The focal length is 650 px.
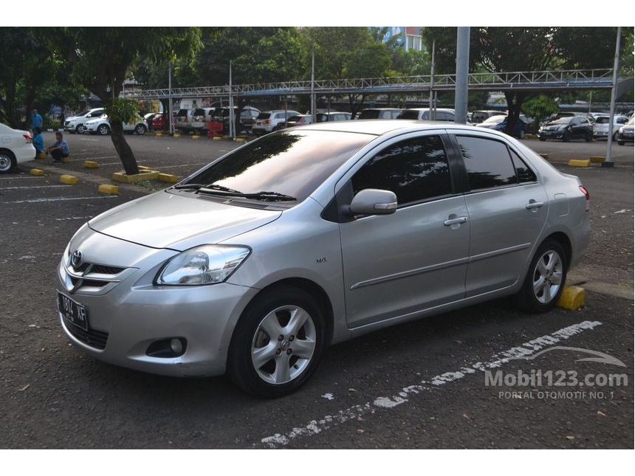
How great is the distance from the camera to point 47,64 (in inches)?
846

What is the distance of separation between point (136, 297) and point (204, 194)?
128 centimetres

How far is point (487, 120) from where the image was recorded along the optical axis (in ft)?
115

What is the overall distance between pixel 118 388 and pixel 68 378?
1.27 ft

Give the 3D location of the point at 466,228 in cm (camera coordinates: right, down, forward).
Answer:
(108, -7, 475)

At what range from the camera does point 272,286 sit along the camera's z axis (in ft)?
12.3

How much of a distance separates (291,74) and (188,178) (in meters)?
38.5

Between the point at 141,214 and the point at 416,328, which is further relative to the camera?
the point at 416,328

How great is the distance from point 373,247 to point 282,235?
690 millimetres

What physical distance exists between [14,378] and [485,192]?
3.53 m

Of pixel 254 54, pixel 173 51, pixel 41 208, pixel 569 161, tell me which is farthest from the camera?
pixel 254 54

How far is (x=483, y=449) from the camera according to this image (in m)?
3.37

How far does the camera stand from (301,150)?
15.5 ft

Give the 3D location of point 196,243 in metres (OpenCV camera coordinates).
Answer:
(-0.68, 0.03, 3.69)

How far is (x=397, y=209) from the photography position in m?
4.41

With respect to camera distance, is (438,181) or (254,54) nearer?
(438,181)

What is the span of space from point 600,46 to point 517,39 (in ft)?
10.3

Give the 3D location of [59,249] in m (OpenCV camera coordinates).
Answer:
(-3.05, 0.13, 7.71)

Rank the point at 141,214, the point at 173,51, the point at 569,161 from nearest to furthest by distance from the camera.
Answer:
the point at 141,214
the point at 173,51
the point at 569,161

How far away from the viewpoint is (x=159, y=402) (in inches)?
150

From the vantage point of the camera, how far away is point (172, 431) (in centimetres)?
348

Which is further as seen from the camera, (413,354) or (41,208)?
(41,208)

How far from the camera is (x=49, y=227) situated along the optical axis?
898cm
